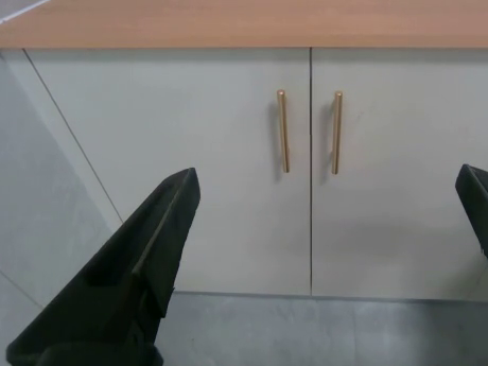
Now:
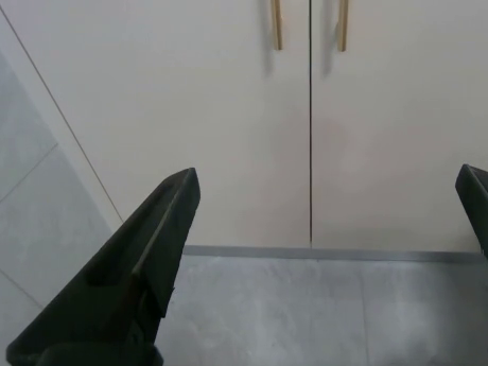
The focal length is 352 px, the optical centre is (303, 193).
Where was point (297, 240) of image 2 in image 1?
[299, 289]
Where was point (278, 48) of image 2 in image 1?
[286, 170]
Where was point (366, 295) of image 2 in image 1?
[358, 332]
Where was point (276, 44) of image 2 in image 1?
[284, 166]
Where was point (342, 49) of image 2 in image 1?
[335, 172]
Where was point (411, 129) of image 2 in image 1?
[391, 217]
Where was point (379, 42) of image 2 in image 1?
[363, 164]
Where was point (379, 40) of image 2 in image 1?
[363, 163]
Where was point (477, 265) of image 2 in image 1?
[455, 305]
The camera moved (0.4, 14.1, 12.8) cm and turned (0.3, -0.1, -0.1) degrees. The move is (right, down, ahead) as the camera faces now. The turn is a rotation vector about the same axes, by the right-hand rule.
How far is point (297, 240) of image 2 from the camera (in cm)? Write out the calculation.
In image 1: (299, 289)
Lens distortion: small
With the camera's turn undone = (299, 289) rotated by (-0.3, 0.1, 0.1) degrees = (299, 291)
Shift in y = 291 - 240 = 51 px
Pixels from centre = 291 - 193 = 98 px
Depth = (focal length × move down - pixels from centre × move ahead) / shift = (352 × 14.1 - 98 × 12.8) / 51 = (4963.2 - 1254.4) / 51 = 3708.8 / 51 = 72.7 cm
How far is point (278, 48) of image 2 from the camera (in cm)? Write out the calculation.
In image 1: (286, 170)
Lens distortion: small
With the camera's turn undone = (286, 170) rotated by (-0.3, 0.1, 0.1) degrees = (287, 172)
Shift in y = 172 - 48 = 124 px
Pixels from centre = 172 - 193 = -21 px
Depth = (focal length × move down - pixels from centre × move ahead) / shift = (352 × 14.1 - (-21) × 12.8) / 124 = (4963.2 - (-268.8)) / 124 = 5232 / 124 = 42.2 cm
